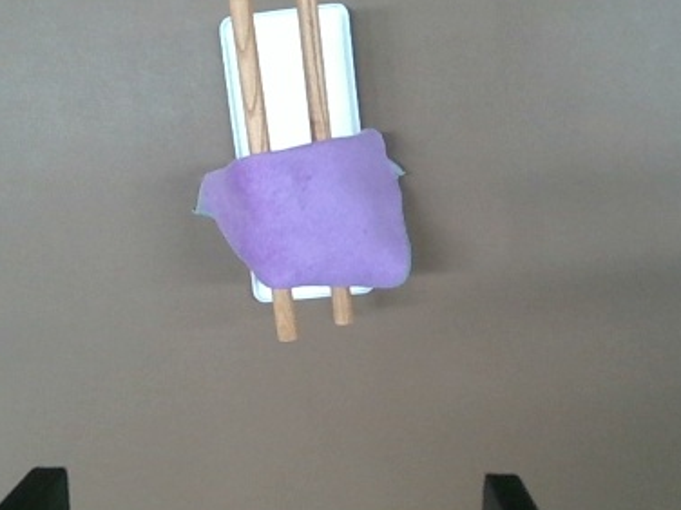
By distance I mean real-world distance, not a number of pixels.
Q: How far is the spot at (13, 369) from the spot at (363, 17)?
A: About 44.1 centimeters apart.
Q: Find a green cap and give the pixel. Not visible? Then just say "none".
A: none
Q: What's the depth to the rods near (249, 71)? Not visible? Then just say "none".
A: It's roughly 45.4 centimeters from the lens.
